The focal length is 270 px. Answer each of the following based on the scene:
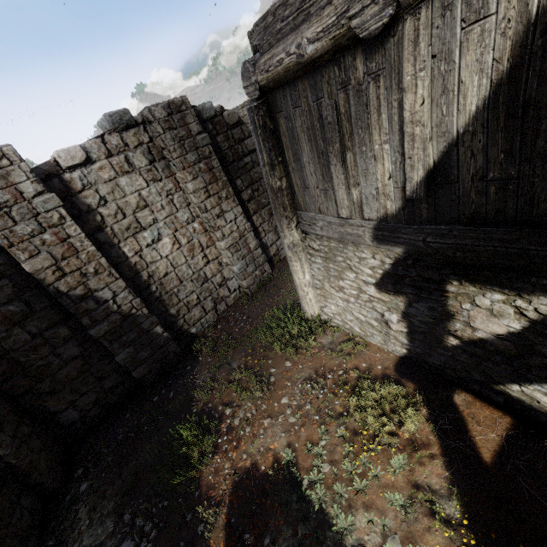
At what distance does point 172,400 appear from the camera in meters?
6.95

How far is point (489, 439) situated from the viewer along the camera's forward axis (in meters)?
3.67

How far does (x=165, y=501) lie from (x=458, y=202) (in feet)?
21.0

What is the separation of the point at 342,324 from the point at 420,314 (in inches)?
92.5

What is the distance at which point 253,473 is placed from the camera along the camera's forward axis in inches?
181

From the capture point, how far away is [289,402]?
5398 mm

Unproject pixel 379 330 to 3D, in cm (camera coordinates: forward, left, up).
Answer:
(534, -206, -111)

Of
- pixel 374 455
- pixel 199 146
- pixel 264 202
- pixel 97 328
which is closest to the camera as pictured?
pixel 374 455

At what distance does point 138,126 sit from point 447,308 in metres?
8.10

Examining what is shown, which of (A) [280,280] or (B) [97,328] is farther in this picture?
(A) [280,280]

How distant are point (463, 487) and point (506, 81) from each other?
4.34 metres

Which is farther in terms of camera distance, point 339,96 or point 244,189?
point 244,189

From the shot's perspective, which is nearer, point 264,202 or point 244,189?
point 244,189

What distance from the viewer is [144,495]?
5.05 metres

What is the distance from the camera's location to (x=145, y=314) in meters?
7.44

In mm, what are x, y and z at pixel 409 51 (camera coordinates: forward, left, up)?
(2533, -1263, 2054)

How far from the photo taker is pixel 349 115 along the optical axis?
3.42 meters

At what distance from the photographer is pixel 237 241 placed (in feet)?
30.2

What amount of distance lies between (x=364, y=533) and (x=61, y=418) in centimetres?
718

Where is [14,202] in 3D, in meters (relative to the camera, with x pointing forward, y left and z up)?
(5.46, 5.18, 1.41)

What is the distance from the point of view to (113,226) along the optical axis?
704cm

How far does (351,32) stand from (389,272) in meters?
2.98

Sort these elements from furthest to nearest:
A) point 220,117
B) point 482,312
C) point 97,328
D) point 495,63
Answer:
point 220,117, point 97,328, point 482,312, point 495,63
